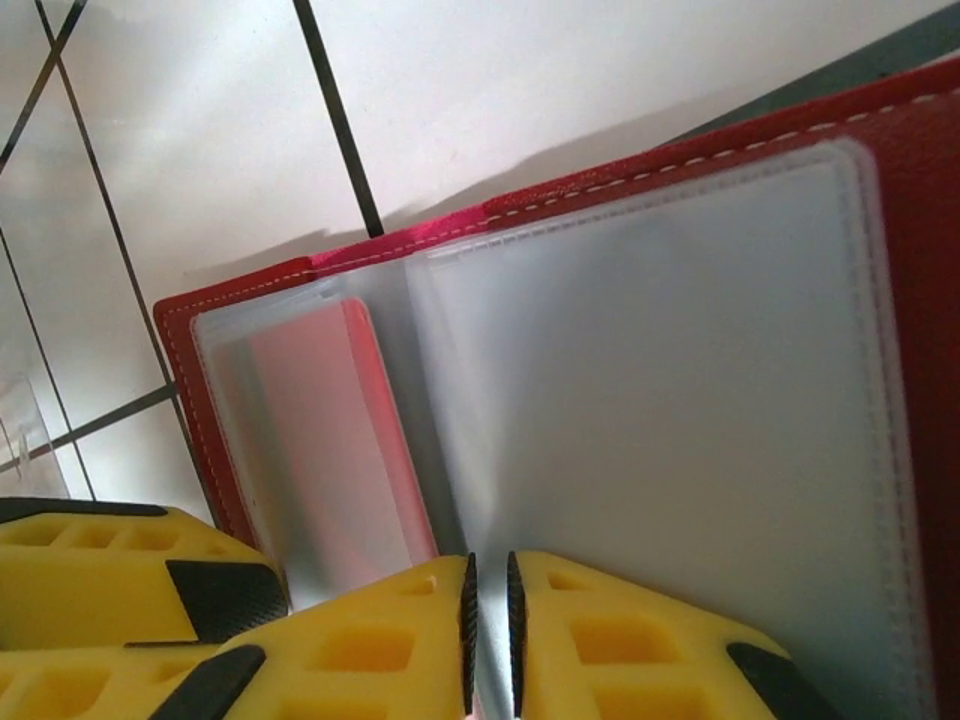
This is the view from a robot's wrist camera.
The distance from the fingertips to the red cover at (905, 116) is 3.1 in.
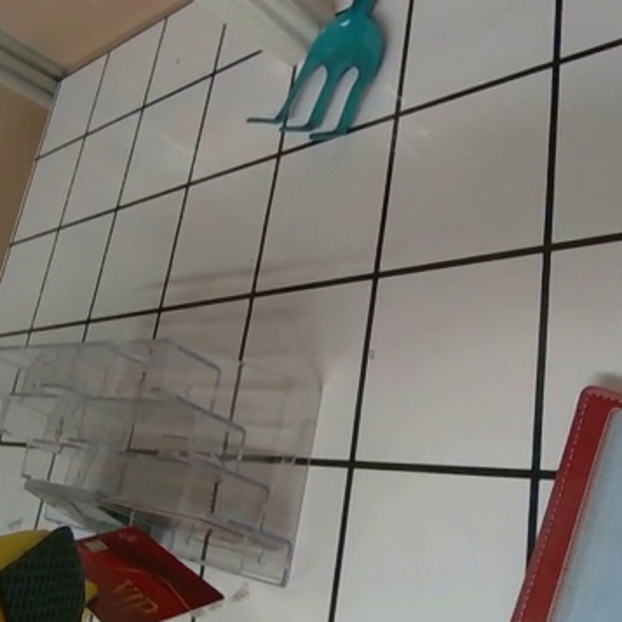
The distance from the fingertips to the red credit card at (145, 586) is 10.1 in.
